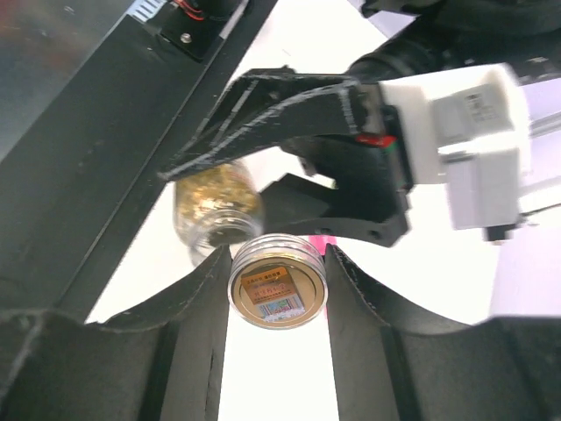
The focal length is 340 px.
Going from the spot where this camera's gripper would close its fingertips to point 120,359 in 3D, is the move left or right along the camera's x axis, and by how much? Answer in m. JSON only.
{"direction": "left", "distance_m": 0.022}

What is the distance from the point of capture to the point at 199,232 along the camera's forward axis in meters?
0.17

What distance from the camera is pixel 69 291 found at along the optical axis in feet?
1.29

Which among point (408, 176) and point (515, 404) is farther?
point (408, 176)

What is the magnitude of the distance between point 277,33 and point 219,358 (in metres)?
0.60

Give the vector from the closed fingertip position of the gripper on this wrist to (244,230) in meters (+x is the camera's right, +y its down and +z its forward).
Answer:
(-0.018, -0.010, 0.026)

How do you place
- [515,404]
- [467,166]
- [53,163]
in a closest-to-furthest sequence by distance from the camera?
[515,404], [467,166], [53,163]

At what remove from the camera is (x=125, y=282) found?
42.2 cm

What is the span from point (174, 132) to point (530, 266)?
2.473ft

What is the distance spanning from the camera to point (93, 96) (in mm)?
435

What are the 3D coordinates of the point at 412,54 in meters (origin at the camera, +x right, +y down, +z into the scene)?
(0.077, -0.094, 0.199)

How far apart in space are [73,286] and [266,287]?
355mm

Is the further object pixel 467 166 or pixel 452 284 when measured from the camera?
pixel 452 284

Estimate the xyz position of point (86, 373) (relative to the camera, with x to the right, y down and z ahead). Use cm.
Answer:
(-2.5, 2.0, 4.3)

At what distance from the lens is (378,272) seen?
611 millimetres

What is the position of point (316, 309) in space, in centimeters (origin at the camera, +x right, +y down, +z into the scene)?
(1.5, 3.9, 14.2)

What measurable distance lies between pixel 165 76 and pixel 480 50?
1.385 ft

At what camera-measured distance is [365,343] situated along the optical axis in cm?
7.7

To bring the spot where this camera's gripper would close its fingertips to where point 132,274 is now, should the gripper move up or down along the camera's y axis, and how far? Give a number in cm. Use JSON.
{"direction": "down", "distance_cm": 5.8}

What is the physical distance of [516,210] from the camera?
12.5 centimetres

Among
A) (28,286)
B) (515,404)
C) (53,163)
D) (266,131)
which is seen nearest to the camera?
(515,404)

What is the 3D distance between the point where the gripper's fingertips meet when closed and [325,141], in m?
0.08

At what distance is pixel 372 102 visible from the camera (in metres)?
0.15

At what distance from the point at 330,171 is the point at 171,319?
0.16 metres

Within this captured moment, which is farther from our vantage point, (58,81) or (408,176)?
(58,81)

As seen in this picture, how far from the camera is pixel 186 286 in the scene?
0.322ft
